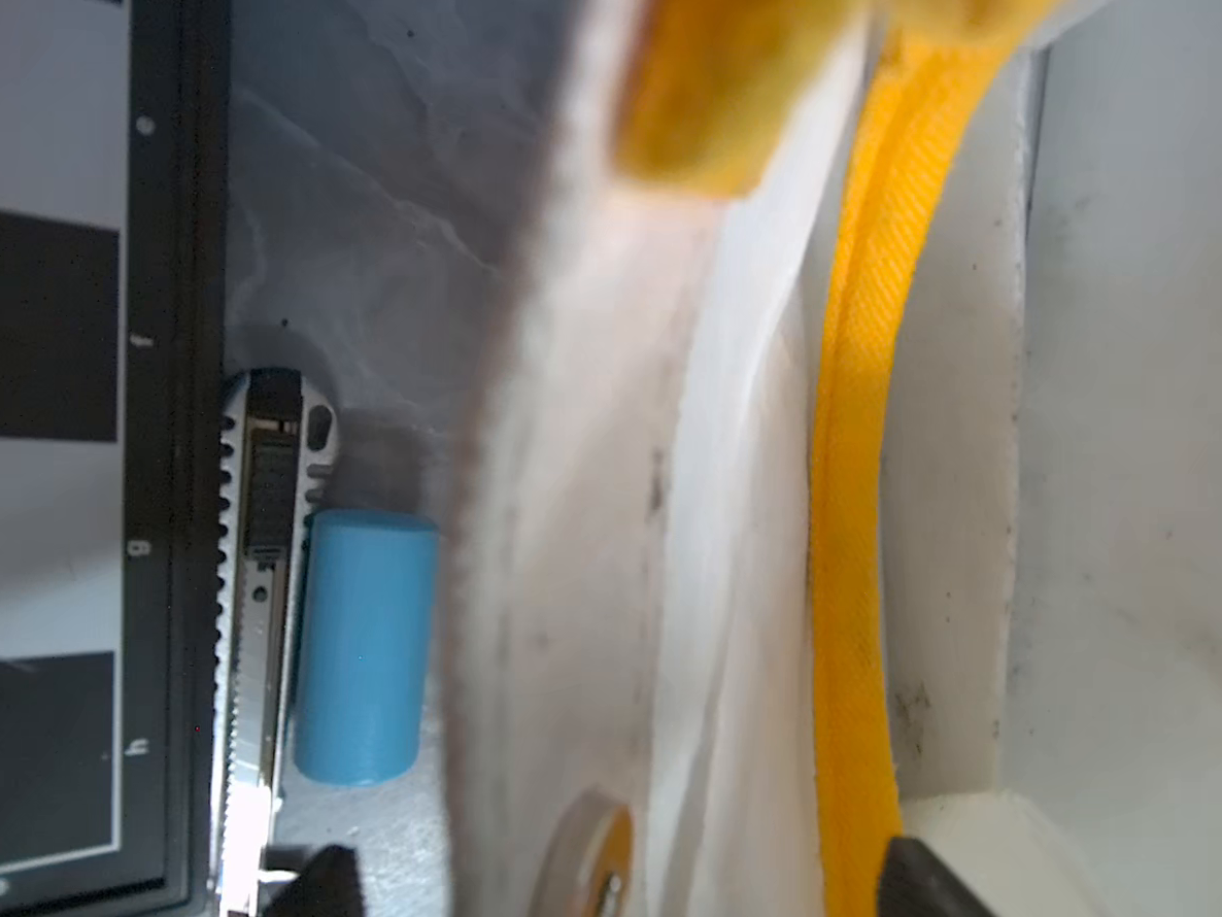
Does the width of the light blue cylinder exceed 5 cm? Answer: no
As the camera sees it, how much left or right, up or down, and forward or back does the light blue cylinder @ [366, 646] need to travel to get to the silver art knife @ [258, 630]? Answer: left: 2.5 cm, up: 0.4 cm and back: 0.1 cm
